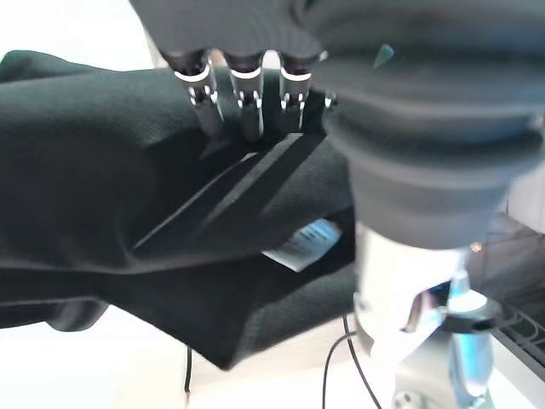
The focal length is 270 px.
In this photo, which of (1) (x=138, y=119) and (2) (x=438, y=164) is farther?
(1) (x=138, y=119)

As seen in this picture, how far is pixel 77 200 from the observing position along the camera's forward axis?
109 mm

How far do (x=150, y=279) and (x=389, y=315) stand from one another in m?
0.13

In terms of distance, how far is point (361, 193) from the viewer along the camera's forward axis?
71 mm

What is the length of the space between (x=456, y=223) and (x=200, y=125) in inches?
4.52

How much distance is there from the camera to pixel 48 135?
9.6cm

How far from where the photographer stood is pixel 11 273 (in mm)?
133

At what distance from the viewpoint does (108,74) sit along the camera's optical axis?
0.10 metres

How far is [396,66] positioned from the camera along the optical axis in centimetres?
4.5

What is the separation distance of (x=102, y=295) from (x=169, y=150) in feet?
0.29

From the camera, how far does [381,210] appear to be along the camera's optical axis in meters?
0.07

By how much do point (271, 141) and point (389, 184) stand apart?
0.298 feet

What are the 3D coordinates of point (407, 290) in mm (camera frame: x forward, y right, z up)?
(91, 44, -25)

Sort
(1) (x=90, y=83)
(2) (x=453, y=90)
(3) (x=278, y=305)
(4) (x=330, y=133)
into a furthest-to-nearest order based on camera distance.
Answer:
(3) (x=278, y=305) → (1) (x=90, y=83) → (4) (x=330, y=133) → (2) (x=453, y=90)

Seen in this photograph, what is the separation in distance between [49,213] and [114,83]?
0.191 feet

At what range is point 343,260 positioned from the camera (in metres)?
0.15

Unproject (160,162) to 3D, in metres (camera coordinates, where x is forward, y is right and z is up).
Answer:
(0.125, -0.056, 0.027)

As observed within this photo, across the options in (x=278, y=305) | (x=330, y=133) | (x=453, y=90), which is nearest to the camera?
(x=453, y=90)

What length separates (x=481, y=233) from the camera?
0.07m

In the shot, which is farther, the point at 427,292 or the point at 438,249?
the point at 427,292

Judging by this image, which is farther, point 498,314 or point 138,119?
point 498,314

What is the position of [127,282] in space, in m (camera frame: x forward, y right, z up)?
(0.149, -0.086, -0.036)

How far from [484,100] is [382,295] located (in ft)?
0.24
